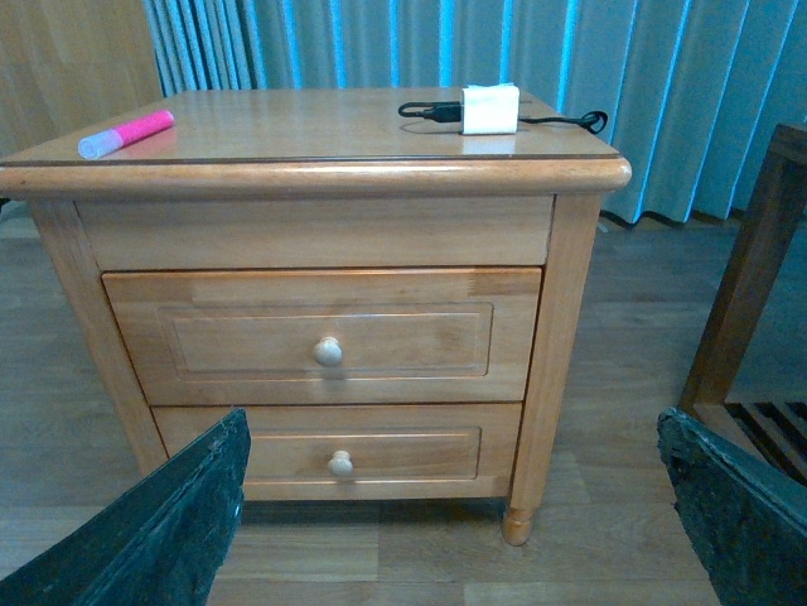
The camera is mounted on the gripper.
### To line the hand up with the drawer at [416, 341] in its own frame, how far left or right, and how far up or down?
Aligning the claw with the drawer at [416, 341] in the gripper frame takes 0.2 centimeters right and 18.4 centimeters down.

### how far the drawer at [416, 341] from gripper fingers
Measured from the fingertips, the drawer at [416, 341] is 35.5 centimeters away.

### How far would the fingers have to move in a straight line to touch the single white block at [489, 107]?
From the fingertips, the distance to the single white block at [489, 107] comes to 37.8 centimeters.

